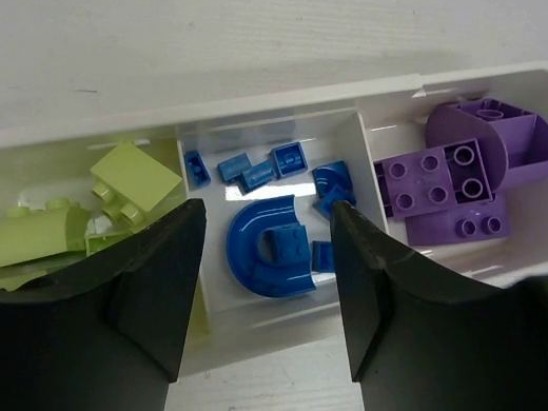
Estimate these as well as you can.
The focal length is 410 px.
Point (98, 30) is 0.0 centimetres above the table.
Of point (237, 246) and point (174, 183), point (237, 246) is lower.
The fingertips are 7.2 centimetres off the table.
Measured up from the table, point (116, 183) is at 5.6 centimetres.
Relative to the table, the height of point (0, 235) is 4.8 centimetres.
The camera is 22.0 centimetres above the table.
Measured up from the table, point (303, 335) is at 5.1 centimetres.
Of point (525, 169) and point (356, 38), point (525, 169) is higher.
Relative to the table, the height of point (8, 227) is 4.7 centimetres.
